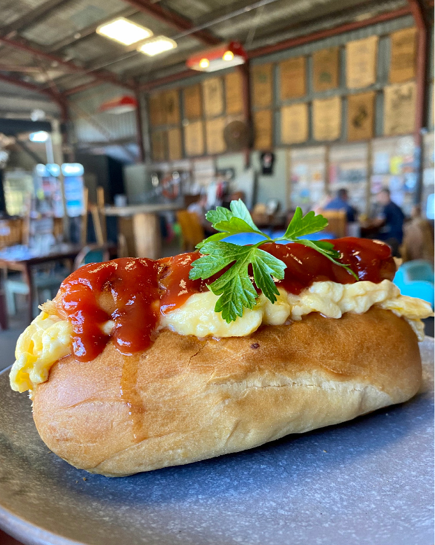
**Which is bigger, really: the ketchup seen at (175, 288) or the scrambled egg seen at (210, 322)?**
The scrambled egg.

**Tell me if the parsley sprig seen at (251, 255) would slide into a 8.4 centimetres opening without touching the sides. Write 1 for yes and 0 for no.**
1

**Distance between the golden brown bun seen at (224, 392) and the ketchup seen at (175, 288) please
Roughly is fine. Spell it out.**
Four centimetres.

**Between the scrambled egg seen at (210, 322) and the parsley sprig seen at (251, 255), how far is it? Roughly is fine. Spell it out.**
Three centimetres.

**Can u tell how long the golden brown bun seen at (224, 392) is
Roughly is fine. Spell it out.**
Fourteen centimetres.

